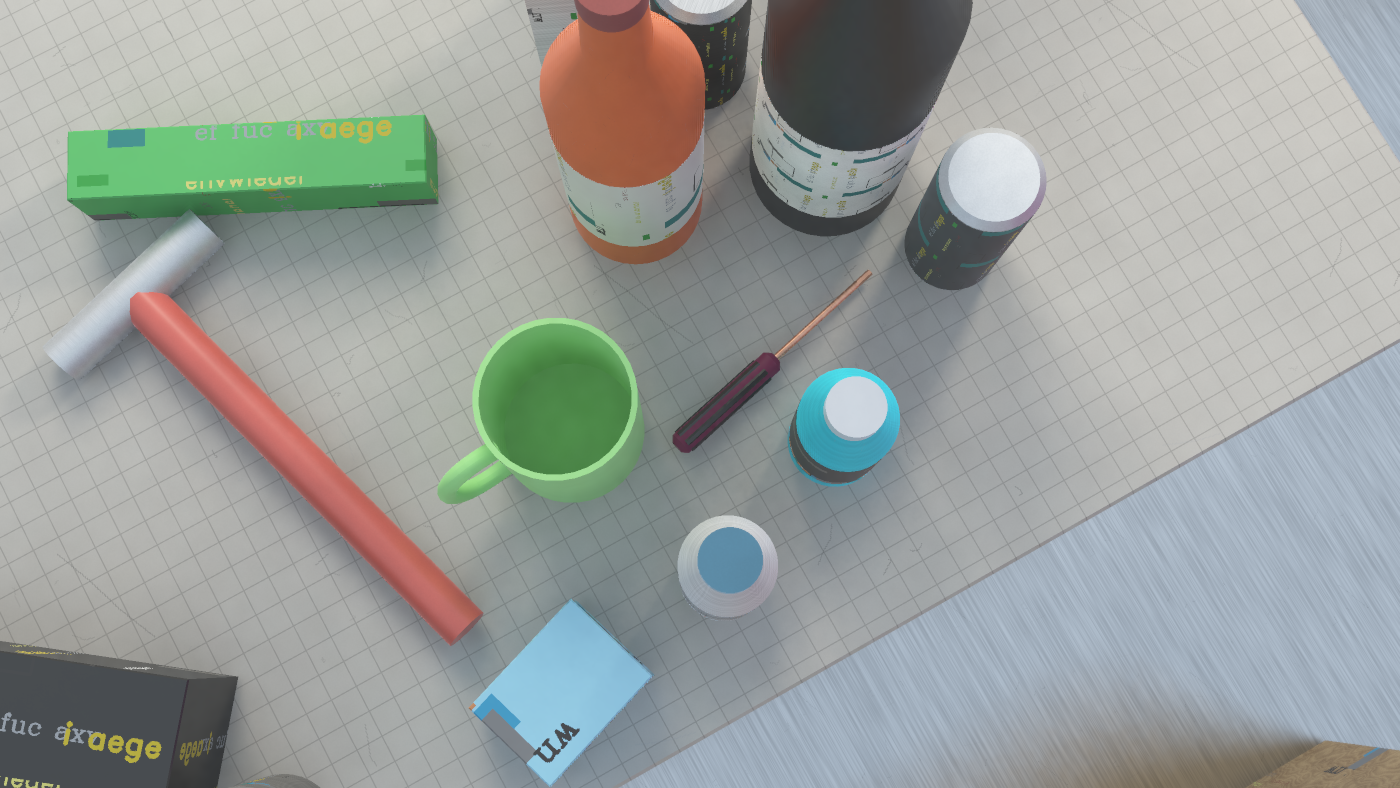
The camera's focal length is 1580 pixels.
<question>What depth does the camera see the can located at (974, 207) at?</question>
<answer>30.2 in.</answer>
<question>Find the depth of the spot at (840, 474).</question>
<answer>32.3 in.</answer>
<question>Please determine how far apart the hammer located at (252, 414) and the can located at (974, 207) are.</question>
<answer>15.8 in.</answer>
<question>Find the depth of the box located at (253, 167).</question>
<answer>34.0 in.</answer>
